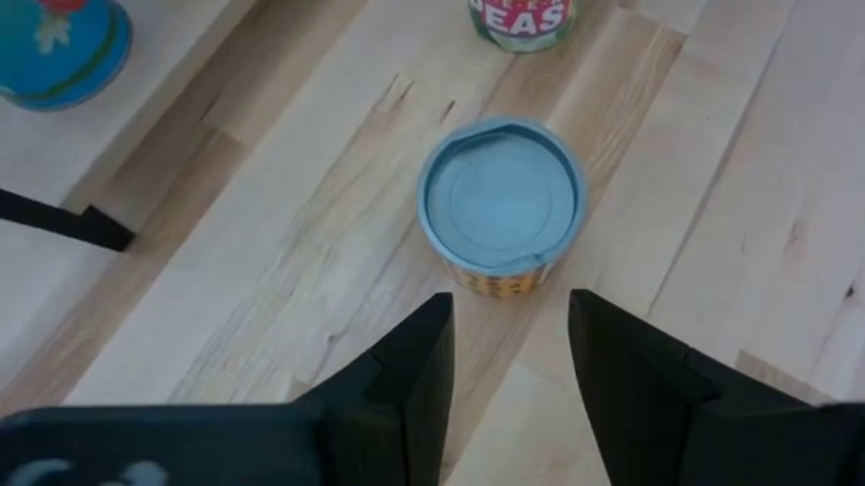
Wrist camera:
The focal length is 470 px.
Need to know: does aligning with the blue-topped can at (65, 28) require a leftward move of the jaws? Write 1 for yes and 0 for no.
1
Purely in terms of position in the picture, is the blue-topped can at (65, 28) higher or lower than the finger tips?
higher
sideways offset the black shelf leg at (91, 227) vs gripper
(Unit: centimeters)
19.0 centimeters left
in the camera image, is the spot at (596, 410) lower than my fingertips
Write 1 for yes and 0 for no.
1
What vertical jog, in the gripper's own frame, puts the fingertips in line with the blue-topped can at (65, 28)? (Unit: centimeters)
6.9 centimeters up
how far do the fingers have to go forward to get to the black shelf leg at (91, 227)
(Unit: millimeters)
111 millimeters
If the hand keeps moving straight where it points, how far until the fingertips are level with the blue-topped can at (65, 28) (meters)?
0.113 meters
